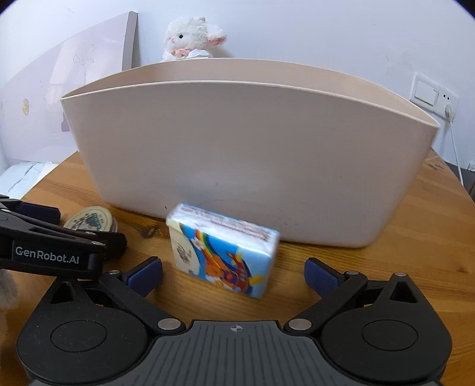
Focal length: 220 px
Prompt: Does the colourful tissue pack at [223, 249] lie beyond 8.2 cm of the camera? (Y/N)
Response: Y.

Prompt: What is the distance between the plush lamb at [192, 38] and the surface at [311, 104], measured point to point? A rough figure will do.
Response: Approx. 46 cm.

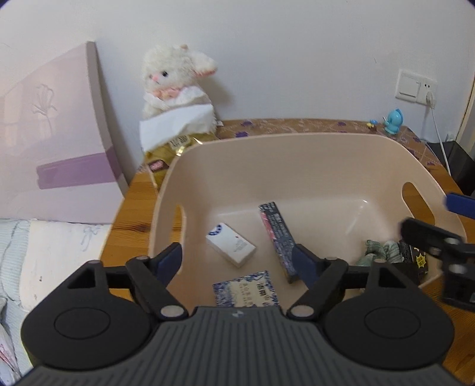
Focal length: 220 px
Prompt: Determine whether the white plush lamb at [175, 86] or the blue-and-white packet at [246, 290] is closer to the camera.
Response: The blue-and-white packet.

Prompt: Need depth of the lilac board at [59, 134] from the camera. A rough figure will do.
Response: Approx. 45 cm.

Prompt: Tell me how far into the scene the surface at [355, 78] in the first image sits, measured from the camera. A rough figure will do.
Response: Approx. 21 cm.

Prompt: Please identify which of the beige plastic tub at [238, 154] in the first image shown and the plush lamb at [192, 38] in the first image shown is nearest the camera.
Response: The beige plastic tub.

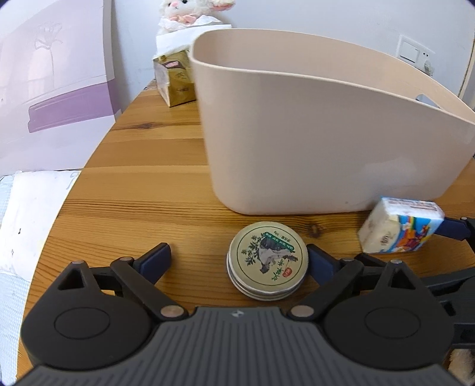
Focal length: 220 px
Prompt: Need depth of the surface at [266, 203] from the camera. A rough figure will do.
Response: Approx. 16 cm.

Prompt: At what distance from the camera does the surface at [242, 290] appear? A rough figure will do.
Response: Approx. 13 cm.

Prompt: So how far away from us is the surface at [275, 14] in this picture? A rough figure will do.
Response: Approx. 40 cm.

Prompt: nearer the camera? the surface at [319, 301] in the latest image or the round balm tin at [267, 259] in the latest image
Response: The surface at [319, 301] in the latest image.

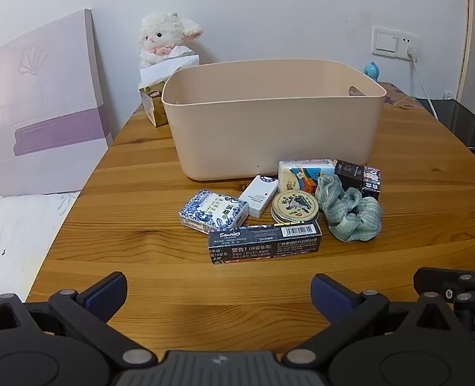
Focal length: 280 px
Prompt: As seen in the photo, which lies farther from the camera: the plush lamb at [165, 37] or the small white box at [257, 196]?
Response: The plush lamb.

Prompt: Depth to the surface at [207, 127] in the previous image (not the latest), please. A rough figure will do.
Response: Approx. 12 cm.

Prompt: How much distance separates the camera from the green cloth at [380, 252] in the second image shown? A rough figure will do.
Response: Approx. 22 cm.

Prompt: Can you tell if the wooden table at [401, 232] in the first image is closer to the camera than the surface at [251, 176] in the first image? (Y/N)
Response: N.

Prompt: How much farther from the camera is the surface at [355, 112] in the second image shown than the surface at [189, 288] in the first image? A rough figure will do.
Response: 37 cm.

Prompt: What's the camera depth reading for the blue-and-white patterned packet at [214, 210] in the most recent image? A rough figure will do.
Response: Approx. 30 cm.

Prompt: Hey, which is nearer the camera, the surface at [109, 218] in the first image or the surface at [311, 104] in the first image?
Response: The surface at [311, 104] in the first image.

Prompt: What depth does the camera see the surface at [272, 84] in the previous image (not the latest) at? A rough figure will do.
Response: Approx. 8 cm.

